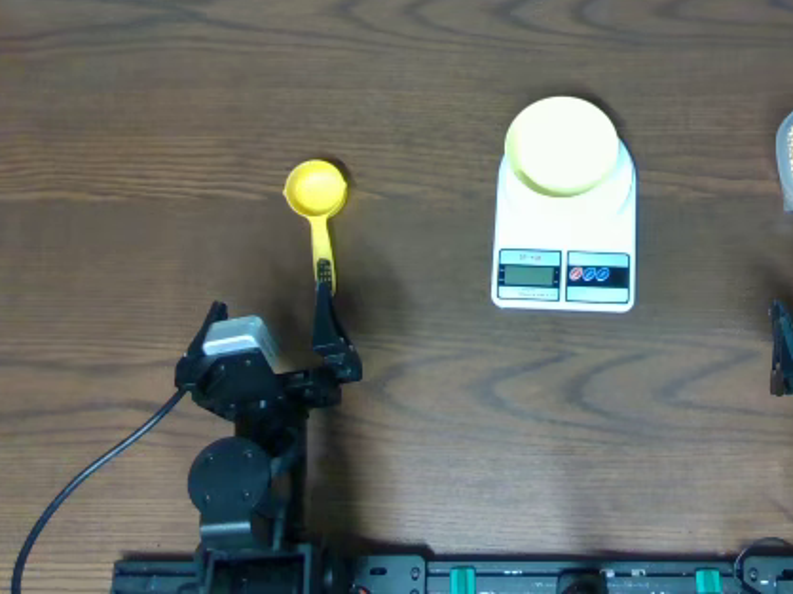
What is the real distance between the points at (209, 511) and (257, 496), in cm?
3.3
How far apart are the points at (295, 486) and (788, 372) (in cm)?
39.9
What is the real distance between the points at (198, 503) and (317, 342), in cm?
16.0
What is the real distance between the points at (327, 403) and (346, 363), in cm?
4.8
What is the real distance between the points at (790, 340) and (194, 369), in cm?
48.8
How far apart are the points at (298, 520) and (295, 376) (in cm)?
11.1
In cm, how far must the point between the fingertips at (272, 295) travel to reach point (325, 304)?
6.2
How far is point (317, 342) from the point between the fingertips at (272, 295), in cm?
9.0
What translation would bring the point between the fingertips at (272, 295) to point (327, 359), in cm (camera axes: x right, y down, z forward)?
5.8, 5.1, -4.7
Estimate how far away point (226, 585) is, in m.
0.634
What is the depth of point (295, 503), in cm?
66.7
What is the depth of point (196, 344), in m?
0.722
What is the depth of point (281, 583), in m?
0.633
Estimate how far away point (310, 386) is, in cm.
69.4
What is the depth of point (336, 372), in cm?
73.2
